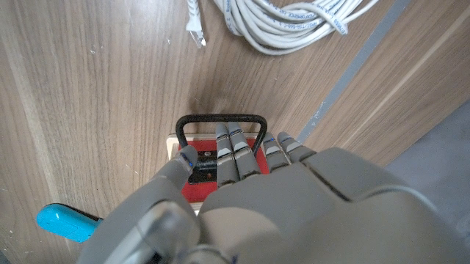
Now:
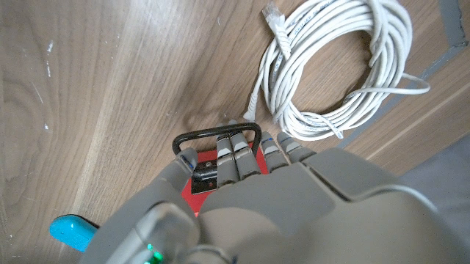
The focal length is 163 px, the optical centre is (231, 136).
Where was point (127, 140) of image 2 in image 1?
[63, 100]
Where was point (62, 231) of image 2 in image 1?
[47, 221]
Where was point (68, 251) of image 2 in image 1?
[72, 244]
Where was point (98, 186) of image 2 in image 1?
[63, 167]
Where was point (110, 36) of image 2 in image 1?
out of view
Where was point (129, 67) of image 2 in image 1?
out of view
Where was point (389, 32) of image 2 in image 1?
out of view
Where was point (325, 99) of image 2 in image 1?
out of view
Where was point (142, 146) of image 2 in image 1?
[84, 106]
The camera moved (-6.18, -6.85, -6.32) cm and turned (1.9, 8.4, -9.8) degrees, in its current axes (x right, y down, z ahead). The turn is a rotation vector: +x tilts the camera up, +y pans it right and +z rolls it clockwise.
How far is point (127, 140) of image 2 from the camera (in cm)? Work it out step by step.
Same point in image 1: (63, 100)
Lens distortion: small
Corrected for the turn = (63, 100) rotated by (-1.9, -8.4, 9.8) degrees = (17, 64)
Parallax in x = 17 - 127 = -110 px
Pixels from centre = 17 - 231 = -214 px
Depth = (focal length · move right - pixels from centre · move ahead) / parallax = (163 · (-6.18) - (-214) · (-6.32)) / (-110) = (-1007.34 - 1352.48) / (-110) = -2359.82 / (-110) = 21.5 cm
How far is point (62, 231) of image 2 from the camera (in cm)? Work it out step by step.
Same point in image 1: (47, 221)
Lens distortion: small, but non-square pixels can throw off triangulation
Depth by eye ≈ 27.4 cm
